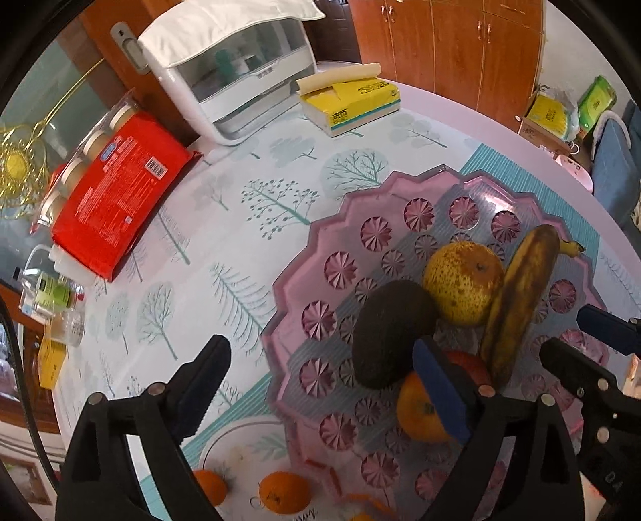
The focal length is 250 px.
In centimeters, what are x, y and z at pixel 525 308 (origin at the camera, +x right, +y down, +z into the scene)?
(12.5, 2.2, 10.9)

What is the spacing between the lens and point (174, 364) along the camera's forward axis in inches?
9.54

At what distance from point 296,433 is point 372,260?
0.471 ft

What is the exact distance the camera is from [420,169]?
26.9 centimetres

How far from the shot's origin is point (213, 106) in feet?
0.949

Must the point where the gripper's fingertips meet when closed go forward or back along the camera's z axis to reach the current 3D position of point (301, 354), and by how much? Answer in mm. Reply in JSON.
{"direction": "forward", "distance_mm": 34}

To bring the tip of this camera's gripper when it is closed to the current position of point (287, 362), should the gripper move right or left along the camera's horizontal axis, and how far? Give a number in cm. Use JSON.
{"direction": "left", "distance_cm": 2.1}

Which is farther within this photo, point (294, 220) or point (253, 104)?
point (253, 104)

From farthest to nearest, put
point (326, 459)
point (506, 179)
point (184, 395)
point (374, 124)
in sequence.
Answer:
point (374, 124), point (506, 179), point (326, 459), point (184, 395)

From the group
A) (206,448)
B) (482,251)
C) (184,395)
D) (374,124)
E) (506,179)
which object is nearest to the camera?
(184,395)

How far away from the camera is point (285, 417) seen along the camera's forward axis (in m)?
0.135

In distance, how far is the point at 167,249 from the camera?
0.322 metres

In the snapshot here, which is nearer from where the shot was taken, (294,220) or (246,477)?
(246,477)

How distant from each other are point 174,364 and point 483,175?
1.230 feet

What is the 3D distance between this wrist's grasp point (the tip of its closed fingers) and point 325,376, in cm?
5.4

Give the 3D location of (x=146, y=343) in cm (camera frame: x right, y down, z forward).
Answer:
(-23.5, 9.7, 26.5)

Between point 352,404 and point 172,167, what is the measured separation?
0.447 metres

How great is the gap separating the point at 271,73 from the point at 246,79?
0.047 m

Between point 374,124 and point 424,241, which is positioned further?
point 374,124

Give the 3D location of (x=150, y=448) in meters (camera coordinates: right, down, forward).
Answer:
(-0.046, 0.048, 0.042)

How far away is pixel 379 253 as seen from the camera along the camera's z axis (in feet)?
0.661

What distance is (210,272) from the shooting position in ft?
0.922

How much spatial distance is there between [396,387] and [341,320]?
71mm

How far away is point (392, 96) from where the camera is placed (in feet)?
0.981

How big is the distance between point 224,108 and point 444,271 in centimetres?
37.6

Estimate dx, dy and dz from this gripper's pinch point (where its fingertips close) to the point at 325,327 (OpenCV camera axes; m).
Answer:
(0.005, 0.007, 0.051)

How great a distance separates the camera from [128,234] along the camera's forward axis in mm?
324
